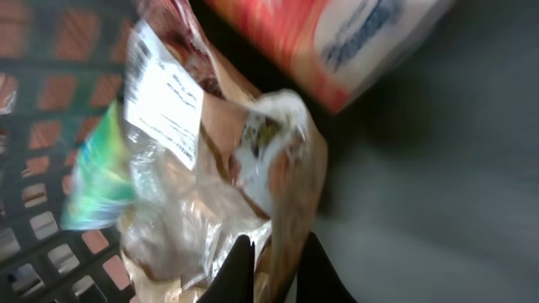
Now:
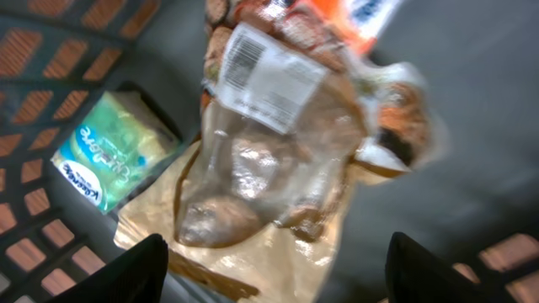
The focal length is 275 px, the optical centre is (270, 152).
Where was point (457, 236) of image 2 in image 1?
out of view
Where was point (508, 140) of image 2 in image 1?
out of view
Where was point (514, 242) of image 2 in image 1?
out of view
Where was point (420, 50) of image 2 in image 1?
[515, 69]
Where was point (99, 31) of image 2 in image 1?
[68, 62]
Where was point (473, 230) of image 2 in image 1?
out of view
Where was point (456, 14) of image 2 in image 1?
out of view
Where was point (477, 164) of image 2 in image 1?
out of view
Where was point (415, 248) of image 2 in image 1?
on the gripper
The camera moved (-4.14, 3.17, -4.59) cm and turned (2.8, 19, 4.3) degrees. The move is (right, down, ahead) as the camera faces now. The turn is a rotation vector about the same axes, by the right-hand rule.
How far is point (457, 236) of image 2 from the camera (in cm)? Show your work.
Match in image 1: out of view, so can't triangulate
Depth by eye ~ 17.9 cm
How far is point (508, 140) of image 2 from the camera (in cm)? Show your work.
Match in image 1: out of view, so can't triangulate
Depth by eye ~ 15.8 cm
